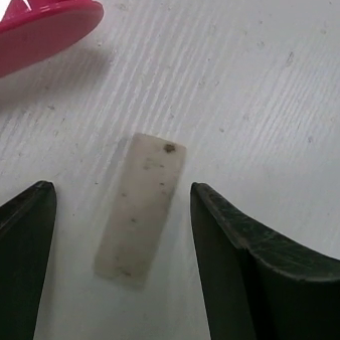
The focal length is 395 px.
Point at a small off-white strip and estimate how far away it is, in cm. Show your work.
Pixel: (139, 208)
Endpoints: (115, 282), (161, 139)
Size in pixels = sqrt((161 - 115)^2 + (282 - 139)^2) = 150 px
Real size: about 5.9 cm
Depth = focal length * real size / size in pixels = 395 * 5.9 / 150 = 15.5 cm
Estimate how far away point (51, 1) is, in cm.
14.9
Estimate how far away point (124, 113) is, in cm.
15.7
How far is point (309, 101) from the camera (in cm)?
16.9
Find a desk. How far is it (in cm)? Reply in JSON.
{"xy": [296, 21], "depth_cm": 17.0}
